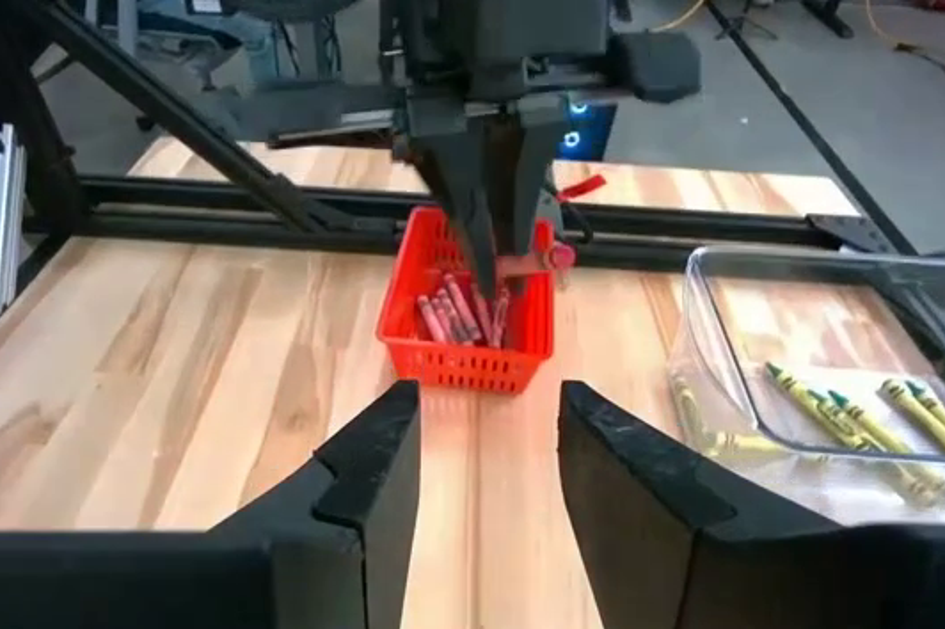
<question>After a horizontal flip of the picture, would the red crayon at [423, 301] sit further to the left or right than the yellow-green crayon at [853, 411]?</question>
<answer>right</answer>
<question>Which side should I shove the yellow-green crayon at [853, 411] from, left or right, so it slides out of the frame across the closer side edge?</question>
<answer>left</answer>
